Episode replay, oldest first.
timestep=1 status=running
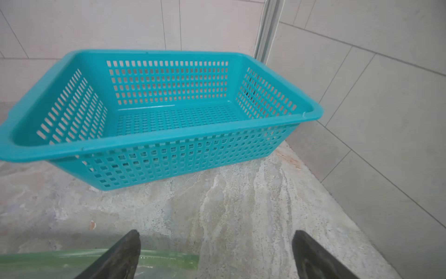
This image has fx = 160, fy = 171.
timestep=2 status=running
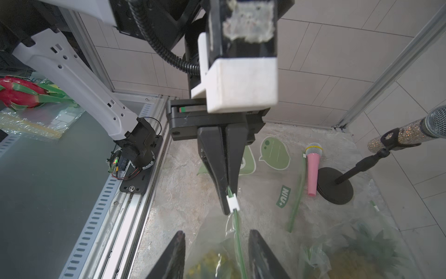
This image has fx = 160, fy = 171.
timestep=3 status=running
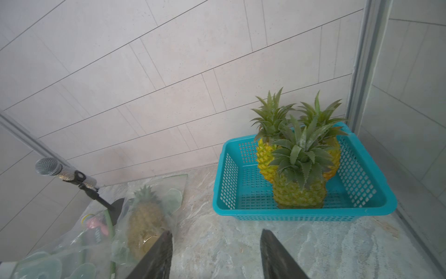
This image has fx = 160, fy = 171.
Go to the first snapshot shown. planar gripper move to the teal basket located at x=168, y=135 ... Left by 0.05 m / up by 0.03 m.
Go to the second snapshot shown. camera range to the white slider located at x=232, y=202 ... 0.13 m.
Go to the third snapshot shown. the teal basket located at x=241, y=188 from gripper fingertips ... 0.45 m.
